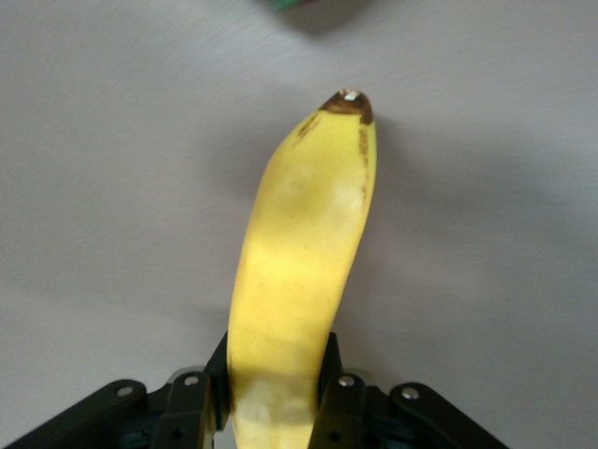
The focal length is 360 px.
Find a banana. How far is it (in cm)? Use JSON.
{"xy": [310, 212], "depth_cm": 10.6}
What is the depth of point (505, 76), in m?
0.130
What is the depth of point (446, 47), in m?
0.129
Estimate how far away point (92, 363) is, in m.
0.201
